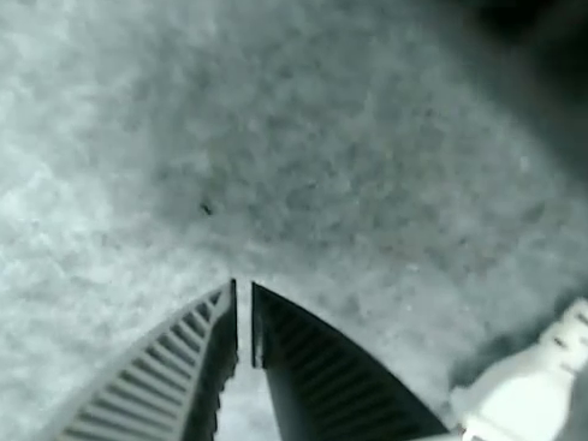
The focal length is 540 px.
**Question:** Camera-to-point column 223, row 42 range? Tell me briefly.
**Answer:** 11.8 cm or so.

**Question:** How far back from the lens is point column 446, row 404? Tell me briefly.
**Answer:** I'd estimate 13.6 cm.

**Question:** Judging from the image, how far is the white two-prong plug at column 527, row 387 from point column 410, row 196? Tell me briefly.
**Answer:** About 5.0 cm apart.

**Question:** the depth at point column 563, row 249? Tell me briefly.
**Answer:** Looks like 12.0 cm.

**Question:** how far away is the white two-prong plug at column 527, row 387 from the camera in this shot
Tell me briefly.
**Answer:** Somewhere near 12.1 cm.

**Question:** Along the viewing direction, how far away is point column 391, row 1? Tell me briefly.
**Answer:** The depth is 11.1 cm.

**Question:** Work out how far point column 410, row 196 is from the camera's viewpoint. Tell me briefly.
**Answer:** Approximately 12.2 cm.

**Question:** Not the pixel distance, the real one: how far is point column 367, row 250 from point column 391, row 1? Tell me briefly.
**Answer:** I get 5.4 cm.

